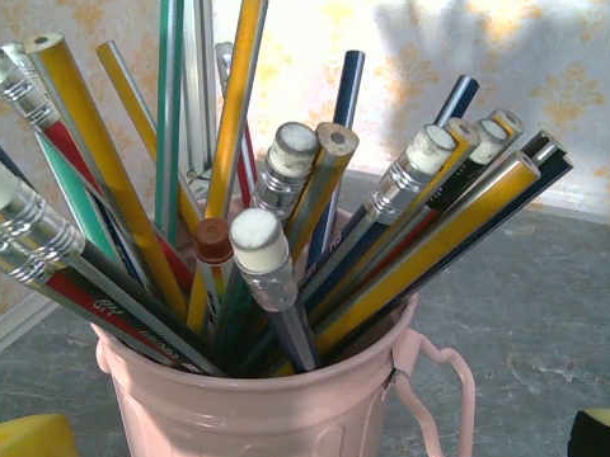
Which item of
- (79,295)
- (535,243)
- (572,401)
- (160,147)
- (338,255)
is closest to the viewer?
(79,295)

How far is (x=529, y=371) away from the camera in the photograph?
27.2cm

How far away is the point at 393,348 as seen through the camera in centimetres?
12.8

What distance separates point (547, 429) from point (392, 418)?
7.6 centimetres

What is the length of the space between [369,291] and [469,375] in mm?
70

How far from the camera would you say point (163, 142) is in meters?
0.163

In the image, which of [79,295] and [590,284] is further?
[590,284]

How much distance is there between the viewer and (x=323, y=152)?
81 mm

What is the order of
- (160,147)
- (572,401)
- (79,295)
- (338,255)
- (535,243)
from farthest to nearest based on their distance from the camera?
(535,243) → (572,401) → (160,147) → (338,255) → (79,295)

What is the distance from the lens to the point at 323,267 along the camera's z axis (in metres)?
0.113

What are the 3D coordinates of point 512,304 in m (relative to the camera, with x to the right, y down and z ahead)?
(0.139, 0.050, 0.328)

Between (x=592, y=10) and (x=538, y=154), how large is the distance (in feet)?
1.271

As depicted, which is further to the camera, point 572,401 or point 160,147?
point 572,401

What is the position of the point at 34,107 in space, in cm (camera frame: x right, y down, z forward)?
(-6.5, -2.9, 12.3)

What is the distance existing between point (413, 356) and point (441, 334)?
0.165 meters

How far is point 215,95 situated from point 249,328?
462 mm

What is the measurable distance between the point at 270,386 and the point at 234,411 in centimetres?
1.2

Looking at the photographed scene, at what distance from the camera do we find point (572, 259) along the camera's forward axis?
1.254 ft

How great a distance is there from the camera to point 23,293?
34.3cm

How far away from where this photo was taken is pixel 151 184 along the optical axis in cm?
50.6

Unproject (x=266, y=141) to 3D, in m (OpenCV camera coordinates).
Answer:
(-0.042, -0.094, 0.551)

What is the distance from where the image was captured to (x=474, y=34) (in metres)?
0.439

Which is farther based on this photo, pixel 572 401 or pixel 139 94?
pixel 572 401
